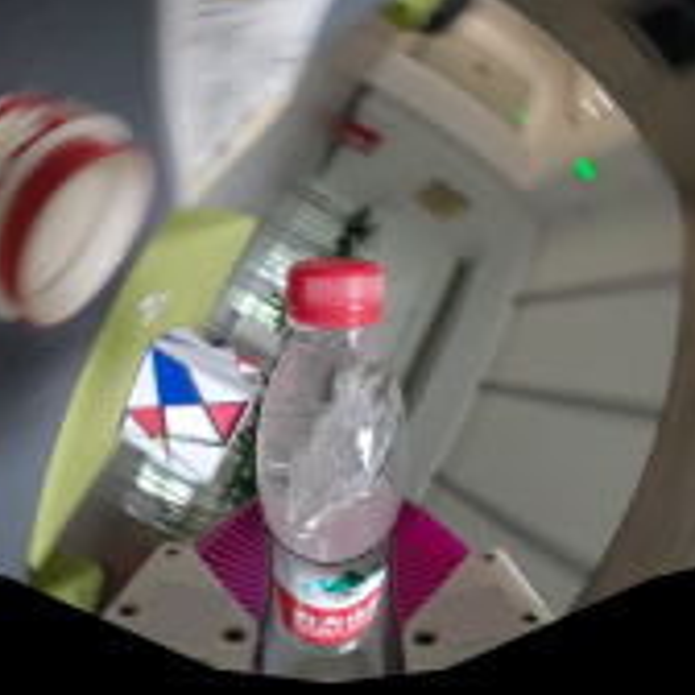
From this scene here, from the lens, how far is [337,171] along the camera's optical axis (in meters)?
5.625

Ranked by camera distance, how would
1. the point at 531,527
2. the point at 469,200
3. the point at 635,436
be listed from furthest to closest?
the point at 469,200, the point at 531,527, the point at 635,436

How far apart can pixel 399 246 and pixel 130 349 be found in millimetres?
6894

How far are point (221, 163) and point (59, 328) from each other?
0.279 meters

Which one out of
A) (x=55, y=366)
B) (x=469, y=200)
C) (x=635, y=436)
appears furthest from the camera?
(x=469, y=200)

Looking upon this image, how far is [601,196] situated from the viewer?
3250 millimetres

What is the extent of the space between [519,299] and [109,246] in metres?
4.780

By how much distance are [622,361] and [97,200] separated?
3.370 meters

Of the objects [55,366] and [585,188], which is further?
[585,188]

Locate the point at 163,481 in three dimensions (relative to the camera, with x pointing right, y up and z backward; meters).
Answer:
(-2.608, -1.913, -4.424)

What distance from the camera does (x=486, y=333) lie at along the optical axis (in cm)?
446.9

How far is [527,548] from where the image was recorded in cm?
233.3

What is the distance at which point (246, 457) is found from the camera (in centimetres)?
357.2

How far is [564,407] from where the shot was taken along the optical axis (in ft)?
9.294

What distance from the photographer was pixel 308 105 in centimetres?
224.3

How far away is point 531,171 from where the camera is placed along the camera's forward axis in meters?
4.032

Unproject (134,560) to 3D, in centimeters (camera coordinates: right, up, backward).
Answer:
(-251.5, -254.2, -317.5)

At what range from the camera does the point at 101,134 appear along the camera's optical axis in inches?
3.48

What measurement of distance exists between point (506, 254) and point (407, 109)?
245.9cm

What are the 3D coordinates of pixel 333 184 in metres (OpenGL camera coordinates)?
(-0.235, 2.923, -6.016)

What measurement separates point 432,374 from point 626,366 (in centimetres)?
298.2

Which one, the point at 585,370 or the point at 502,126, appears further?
the point at 502,126

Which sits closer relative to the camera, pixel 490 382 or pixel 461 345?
pixel 490 382
